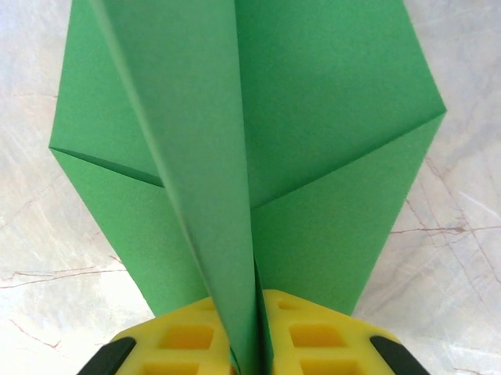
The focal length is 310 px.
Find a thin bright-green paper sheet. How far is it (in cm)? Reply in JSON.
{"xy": [244, 173], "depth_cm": 7.8}
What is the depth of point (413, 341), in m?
0.09
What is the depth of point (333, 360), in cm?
5.7
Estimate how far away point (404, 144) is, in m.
0.08
